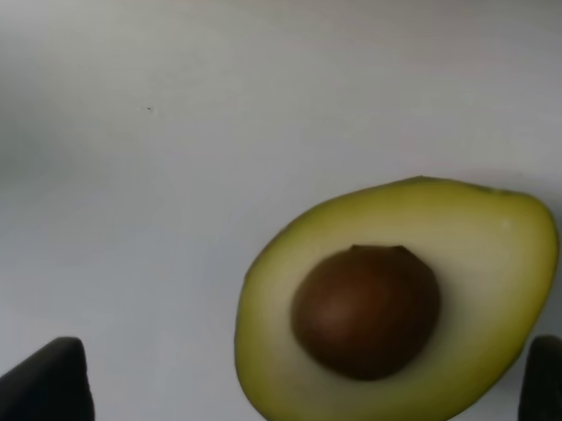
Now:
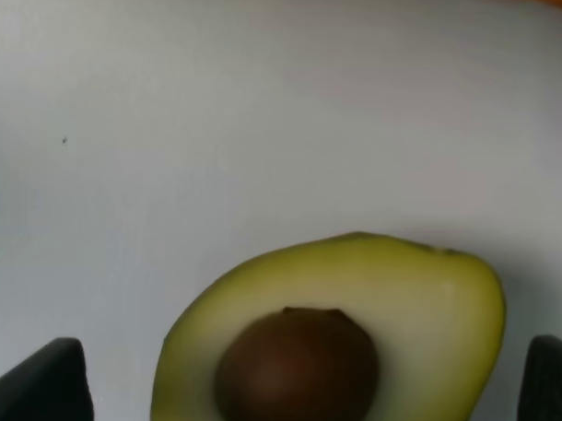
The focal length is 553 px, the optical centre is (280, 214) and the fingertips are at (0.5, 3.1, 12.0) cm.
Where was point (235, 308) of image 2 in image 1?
[307, 247]
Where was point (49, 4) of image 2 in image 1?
out of view
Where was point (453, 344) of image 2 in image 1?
[510, 275]
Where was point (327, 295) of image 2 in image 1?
[392, 234]
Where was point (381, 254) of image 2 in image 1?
[443, 195]
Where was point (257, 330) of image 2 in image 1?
[328, 264]
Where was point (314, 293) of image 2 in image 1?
[379, 232]
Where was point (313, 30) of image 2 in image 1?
out of view
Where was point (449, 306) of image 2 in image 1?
[506, 241]
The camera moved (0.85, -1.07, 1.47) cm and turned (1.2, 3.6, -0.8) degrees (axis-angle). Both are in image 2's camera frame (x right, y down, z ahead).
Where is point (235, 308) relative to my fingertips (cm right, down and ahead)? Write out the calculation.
In image 1: (307, 247)
Lens distortion: small
With the camera's turn undone = (307, 247) rotated by (-1.2, -3.6, 0.8) degrees = (272, 259)
Shift in y = 259 - 308 = -49 px
Pixels from centre = 259 - 214 = 45 px
Depth = (focal length · move down - pixels from centre · move ahead) / shift = (553 · (-1.07) - 45 · 1.47) / (-49) = (-591.71 - 66.15) / (-49) = -657.86 / (-49) = 13.4 cm
Right of the camera = (x - centre x) · depth / focal length = (235 - 280) · 13.4 / 553 = -1.1 cm
Down from the camera = (y - centre y) · depth / focal length = (308 - 214) · 13.4 / 553 = 2.3 cm
From the fingertips = (right, down, depth) - fingertips = (-1.1, 2.3, 13.4) - (0.5, 3.1, 12.0) = (-1.6, -0.8, 1.4) cm
Between the fingers? no
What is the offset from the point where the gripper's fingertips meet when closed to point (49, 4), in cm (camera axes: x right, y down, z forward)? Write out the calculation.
In image 1: out of view, so can't triangulate
Depth ≈ 15.1 cm
Right of the camera = (x - centre x) · depth / focal length = (49 - 280) · 15.1 / 553 = -6.3 cm
Down from the camera = (y - centre y) · depth / focal length = (4 - 214) · 15.1 / 553 = -5.7 cm
From the fingertips = (right, down, depth) - fingertips = (-6.3, -5.7, 15.1) - (0.5, 3.1, 12.0) = (-6.8, -8.8, 3.1) cm
Between the fingers? no
